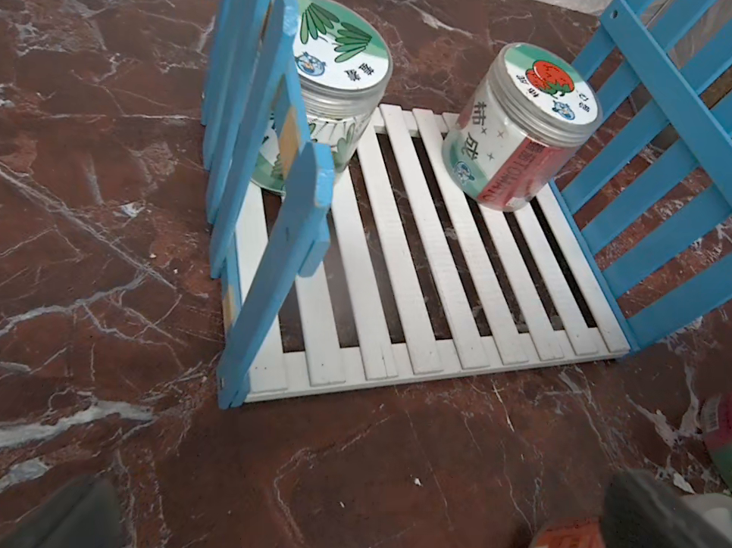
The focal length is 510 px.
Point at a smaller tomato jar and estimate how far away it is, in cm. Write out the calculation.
Pixel: (530, 117)
Endpoints: (464, 190), (569, 65)
Span in pixels = √((569 - 464)² + (190 - 65)²) = 163 px
True span ≈ 11.4 cm
Distance from the camera = focal length · true span / span in pixels = 510 · 11.4 / 163 = 35.7 cm
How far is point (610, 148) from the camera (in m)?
0.390
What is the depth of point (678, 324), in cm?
33.8
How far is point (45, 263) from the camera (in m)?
0.269
